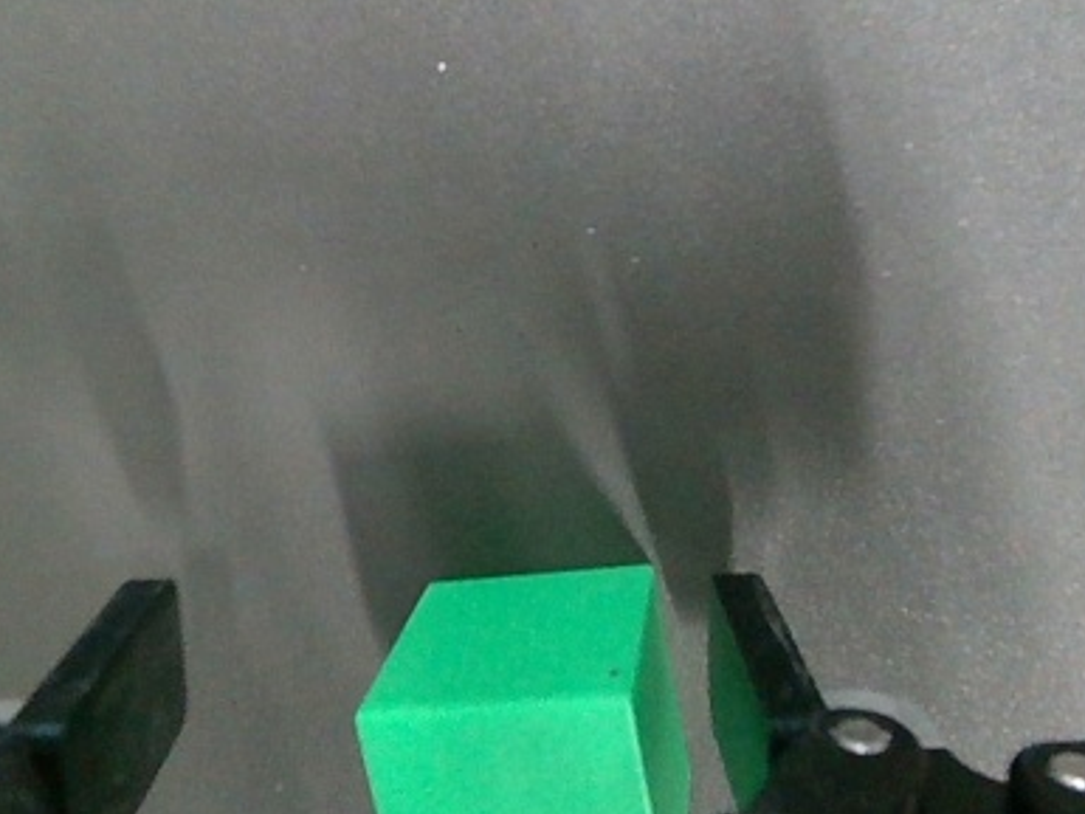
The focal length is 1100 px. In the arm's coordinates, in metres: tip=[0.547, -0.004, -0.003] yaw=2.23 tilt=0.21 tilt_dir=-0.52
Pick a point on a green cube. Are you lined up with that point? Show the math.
Green cube: pixel (522, 750)
Going straight down, the gripper lands at: (447, 664)
Offset right in the image: about 0.019 m
Offset up in the image: about 0.013 m, after correcting for the viewing angle (in raw pixels, the point is below the landing spot)
Image right, in the arm's axes = (cos(yaw), sin(yaw)) = (cos(2.23), sin(2.23)) = (-0.612, 0.790)
Image up, in the arm's axes = (-sin(yaw), cos(yaw)) = (-0.790, -0.612)
Move = offset right * image right + offset up * image up = 0.019 * (-0.612, 0.790) + 0.013 * (-0.790, -0.612) = (-0.022, 0.007) m
Target = tip + move = (0.547, -0.004) + (-0.022, 0.007) = (0.525, 0.003) m
Length of the move = sqrt((-0.022)^2 + 0.007^2) = 0.023 m
Lined up (within 0.02 m)? 0.023 >= 0.02, so no
